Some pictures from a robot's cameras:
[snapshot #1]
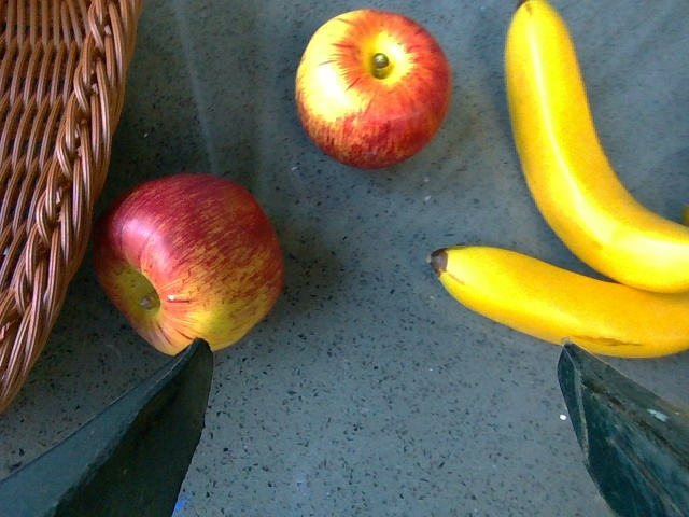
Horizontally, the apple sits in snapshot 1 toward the left.
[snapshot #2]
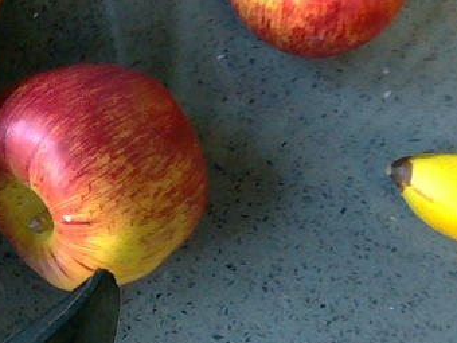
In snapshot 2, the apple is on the left.
